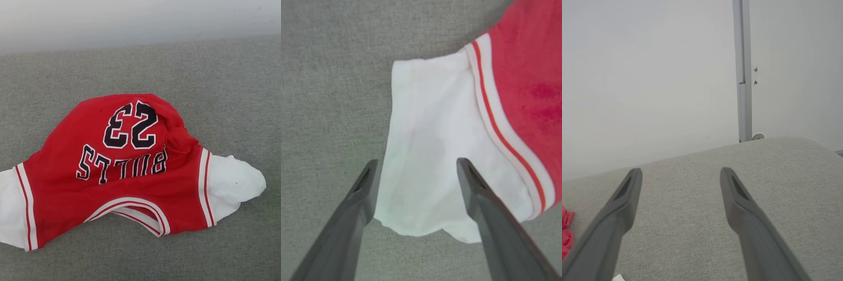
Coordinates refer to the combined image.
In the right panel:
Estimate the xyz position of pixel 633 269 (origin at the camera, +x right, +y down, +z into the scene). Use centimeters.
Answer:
(-8.5, 15.9, 22.6)

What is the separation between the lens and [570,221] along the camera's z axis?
0.287m

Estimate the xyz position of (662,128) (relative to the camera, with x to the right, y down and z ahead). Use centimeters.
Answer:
(-12.3, -3.7, 58.6)

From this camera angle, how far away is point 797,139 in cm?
47.5

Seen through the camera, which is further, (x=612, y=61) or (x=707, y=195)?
(x=612, y=61)

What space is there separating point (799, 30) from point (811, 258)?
617 mm

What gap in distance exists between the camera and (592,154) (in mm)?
564

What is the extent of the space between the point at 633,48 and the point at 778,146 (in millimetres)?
421

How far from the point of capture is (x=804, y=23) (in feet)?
1.974

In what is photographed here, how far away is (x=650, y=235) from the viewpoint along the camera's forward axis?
0.263m

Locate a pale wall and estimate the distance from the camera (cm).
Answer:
(583, 78), 46.8 cm

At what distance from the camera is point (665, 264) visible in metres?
0.230

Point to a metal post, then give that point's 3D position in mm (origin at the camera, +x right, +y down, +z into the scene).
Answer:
[743, 69], at (123, -217, 616)

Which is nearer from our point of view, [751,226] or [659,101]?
[751,226]

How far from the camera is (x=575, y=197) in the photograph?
1.178 ft

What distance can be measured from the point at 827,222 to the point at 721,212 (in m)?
0.136

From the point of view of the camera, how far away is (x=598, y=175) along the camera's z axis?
16.65 inches

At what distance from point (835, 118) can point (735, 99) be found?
438mm

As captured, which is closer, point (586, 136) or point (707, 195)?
point (707, 195)
